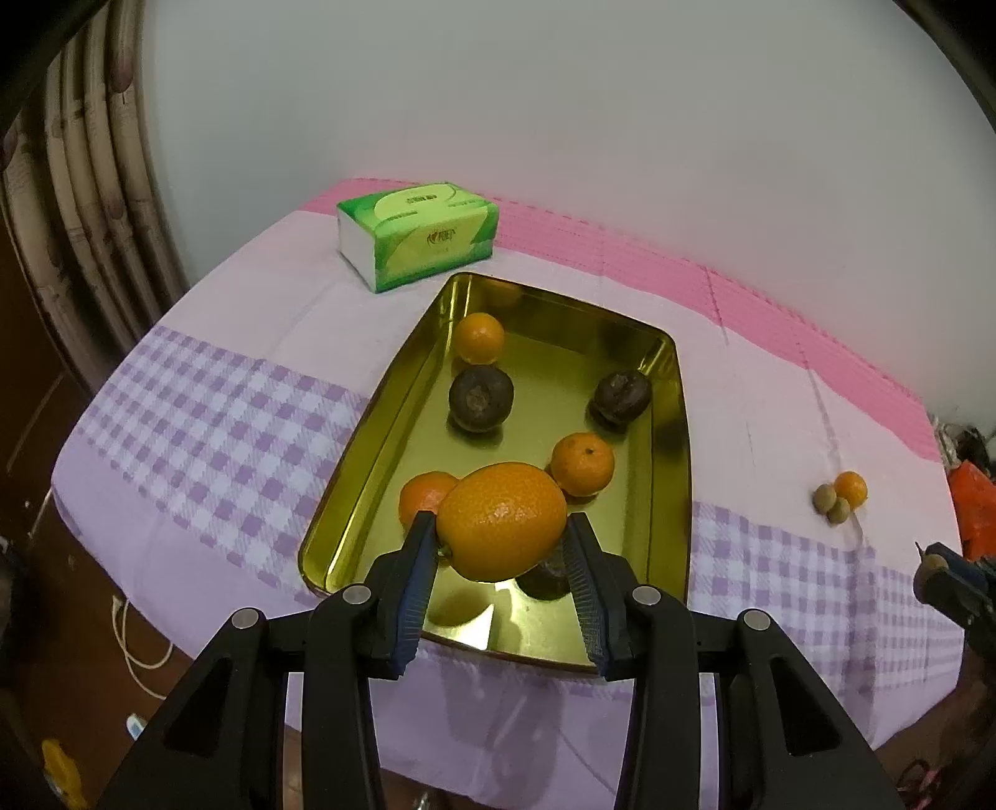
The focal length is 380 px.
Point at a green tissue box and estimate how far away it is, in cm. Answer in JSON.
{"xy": [399, 237], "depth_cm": 28.6}
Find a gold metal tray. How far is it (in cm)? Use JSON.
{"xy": [561, 344], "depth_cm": 30.4}
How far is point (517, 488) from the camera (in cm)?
10.8
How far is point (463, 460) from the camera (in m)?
0.233
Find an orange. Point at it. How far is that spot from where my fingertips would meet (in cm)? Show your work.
Where the fingertips would meet: at (498, 521), depth ≈ 13.1 cm
Orange: at (503, 518), depth ≈ 10.3 cm
Ahead = object depth - fingertip depth = 10.3 - 13.1 = -2.8 cm
Right of the fingertips ≈ 0.1 cm
Down from the fingertips ≈ -0.8 cm
Straight-line distance = √(ahead² + right² + down²) = √((-2.8)² + 0.1² + (-0.8)²) = 2.9 cm
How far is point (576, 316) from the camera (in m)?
0.278
